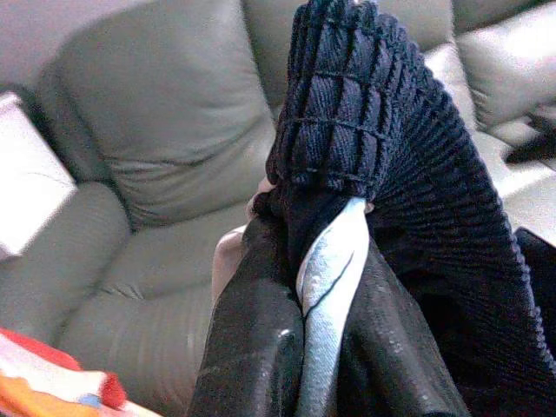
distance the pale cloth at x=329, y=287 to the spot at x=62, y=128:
116 cm
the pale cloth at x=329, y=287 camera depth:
6 cm
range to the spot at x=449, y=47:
96 cm
